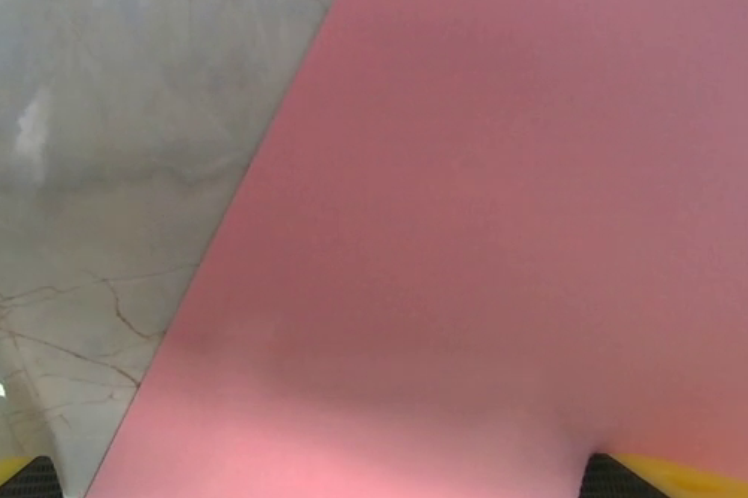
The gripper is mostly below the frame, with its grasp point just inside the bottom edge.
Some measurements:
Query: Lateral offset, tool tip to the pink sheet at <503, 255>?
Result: 2.3 centimeters right, more or less.
